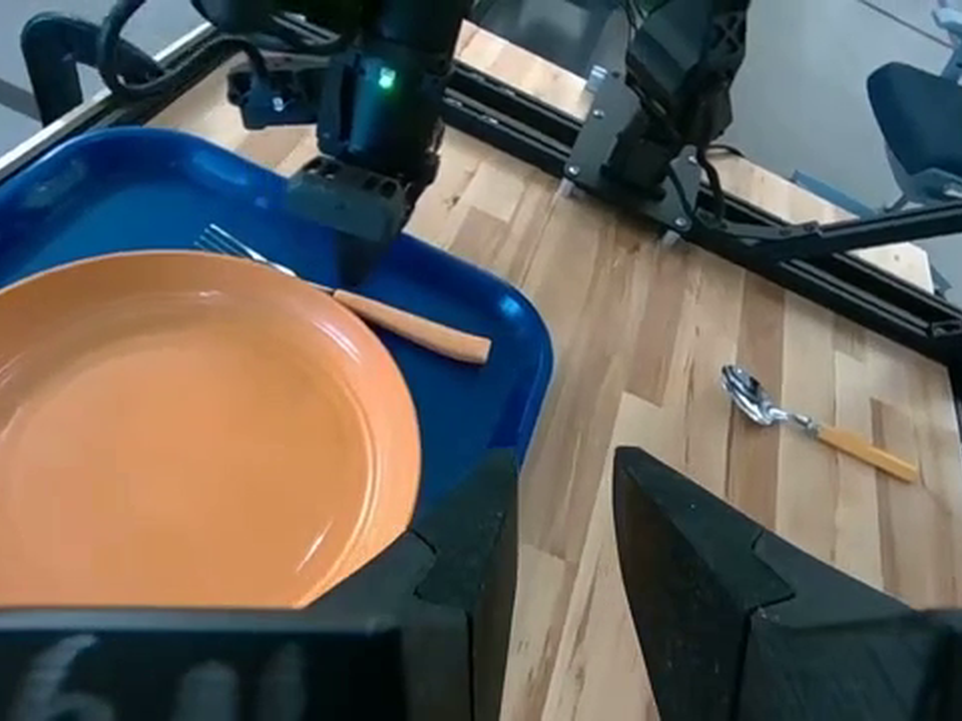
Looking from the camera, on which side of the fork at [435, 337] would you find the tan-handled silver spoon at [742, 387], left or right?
Right.
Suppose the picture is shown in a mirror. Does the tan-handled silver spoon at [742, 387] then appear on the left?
Yes.
